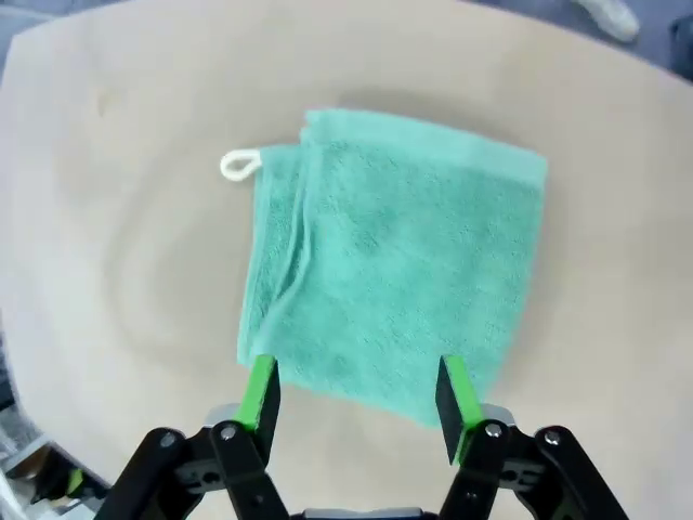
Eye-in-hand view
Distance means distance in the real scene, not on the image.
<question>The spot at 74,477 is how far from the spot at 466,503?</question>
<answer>215.9 centimeters</answer>
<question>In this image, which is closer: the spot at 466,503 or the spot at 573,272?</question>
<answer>the spot at 466,503</answer>
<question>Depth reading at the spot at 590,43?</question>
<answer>18.4 centimeters</answer>
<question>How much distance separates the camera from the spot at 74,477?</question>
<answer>140.4 centimeters</answer>
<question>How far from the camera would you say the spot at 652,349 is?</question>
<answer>21.6 centimeters</answer>
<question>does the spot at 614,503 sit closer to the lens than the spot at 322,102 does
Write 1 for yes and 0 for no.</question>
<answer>1</answer>
